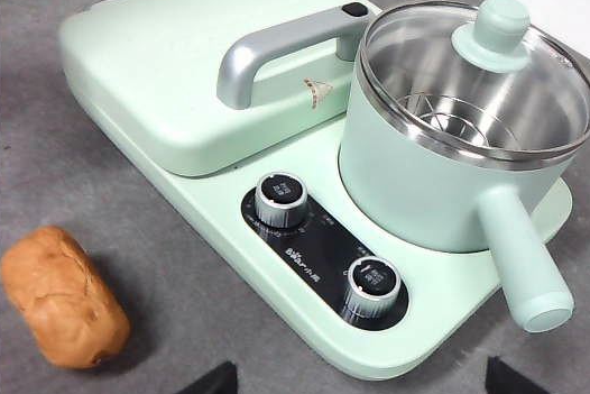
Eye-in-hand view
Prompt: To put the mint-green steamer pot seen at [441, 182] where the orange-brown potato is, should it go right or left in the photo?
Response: left

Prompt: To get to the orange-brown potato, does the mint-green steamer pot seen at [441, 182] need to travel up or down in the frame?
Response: down

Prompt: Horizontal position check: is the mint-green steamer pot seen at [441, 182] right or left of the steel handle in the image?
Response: right

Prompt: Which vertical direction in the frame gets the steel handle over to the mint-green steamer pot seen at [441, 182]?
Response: down

